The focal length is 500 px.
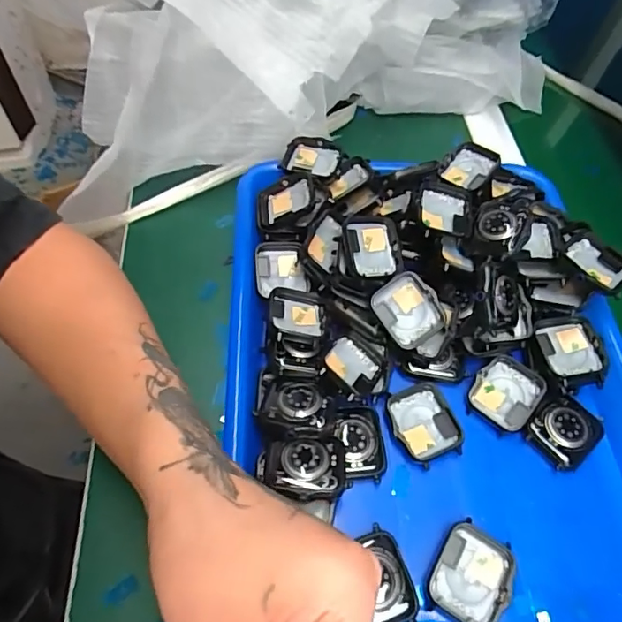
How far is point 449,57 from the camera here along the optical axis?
42.9cm

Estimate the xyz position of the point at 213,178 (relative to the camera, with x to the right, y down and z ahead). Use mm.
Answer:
(-75, -104, 389)

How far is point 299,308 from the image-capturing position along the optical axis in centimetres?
33.0

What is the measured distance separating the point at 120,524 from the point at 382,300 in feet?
0.638

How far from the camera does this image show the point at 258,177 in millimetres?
381

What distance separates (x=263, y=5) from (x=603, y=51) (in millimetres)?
799

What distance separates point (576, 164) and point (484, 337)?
0.378 m

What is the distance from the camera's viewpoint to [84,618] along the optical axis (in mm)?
258

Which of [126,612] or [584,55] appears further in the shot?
[584,55]

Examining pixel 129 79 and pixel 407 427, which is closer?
pixel 407 427

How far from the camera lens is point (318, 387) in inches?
11.86

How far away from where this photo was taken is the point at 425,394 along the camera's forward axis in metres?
0.317

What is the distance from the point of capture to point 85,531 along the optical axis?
275mm

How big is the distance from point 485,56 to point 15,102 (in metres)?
1.252

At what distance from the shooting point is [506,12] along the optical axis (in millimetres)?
411

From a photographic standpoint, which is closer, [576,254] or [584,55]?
[576,254]

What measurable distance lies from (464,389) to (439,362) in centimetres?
2.3

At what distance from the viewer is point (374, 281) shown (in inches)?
12.55

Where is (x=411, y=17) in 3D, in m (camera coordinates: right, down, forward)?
(0.077, -0.225, 0.371)

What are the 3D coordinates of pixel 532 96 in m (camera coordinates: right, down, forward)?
(0.217, -0.209, 0.474)

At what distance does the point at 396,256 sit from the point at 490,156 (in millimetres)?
128

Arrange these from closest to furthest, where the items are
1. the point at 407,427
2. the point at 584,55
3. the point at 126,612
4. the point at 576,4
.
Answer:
1. the point at 126,612
2. the point at 407,427
3. the point at 576,4
4. the point at 584,55

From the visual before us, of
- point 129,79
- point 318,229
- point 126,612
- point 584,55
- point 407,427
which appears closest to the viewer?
point 126,612
